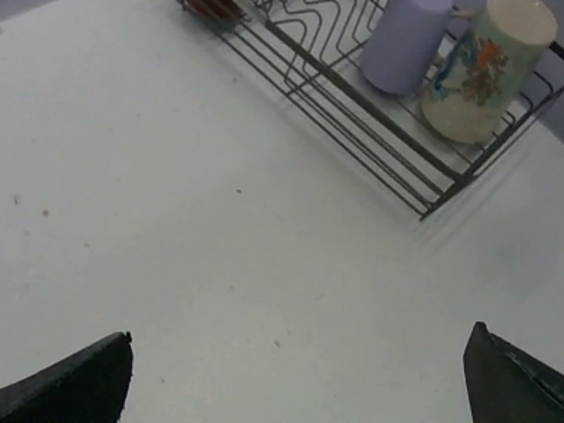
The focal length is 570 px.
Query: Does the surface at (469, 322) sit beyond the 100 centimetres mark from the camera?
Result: no
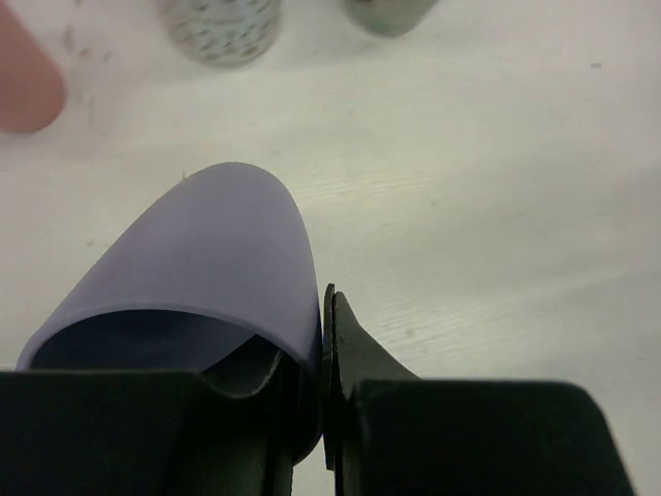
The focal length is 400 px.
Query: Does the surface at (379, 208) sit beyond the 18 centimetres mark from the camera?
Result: yes
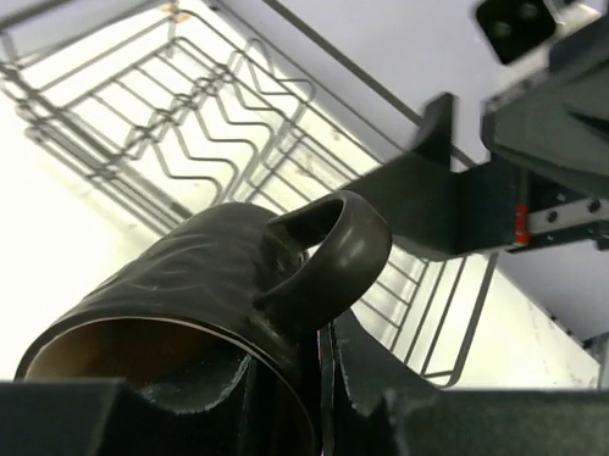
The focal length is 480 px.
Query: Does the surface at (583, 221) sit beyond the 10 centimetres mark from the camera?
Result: yes
